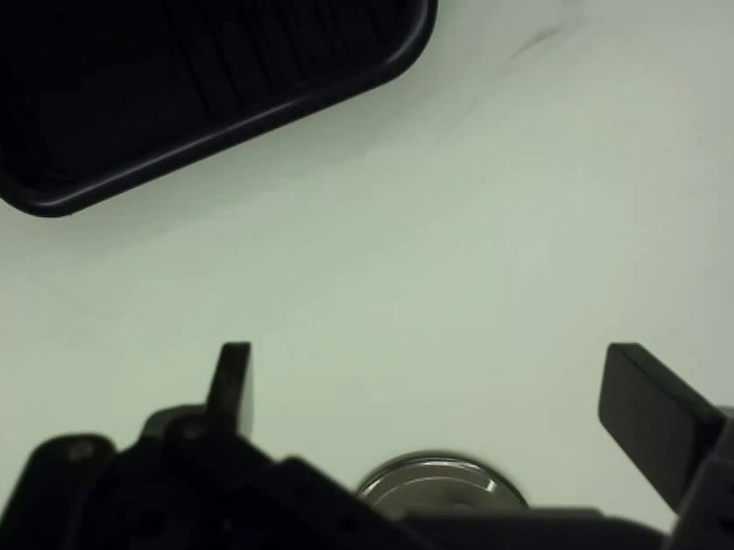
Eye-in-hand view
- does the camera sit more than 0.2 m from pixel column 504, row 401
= Yes.
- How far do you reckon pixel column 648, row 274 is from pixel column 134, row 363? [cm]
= 28.7
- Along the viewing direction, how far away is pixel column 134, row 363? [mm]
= 372
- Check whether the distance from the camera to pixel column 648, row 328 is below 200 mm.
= No.
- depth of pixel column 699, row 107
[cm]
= 32.8
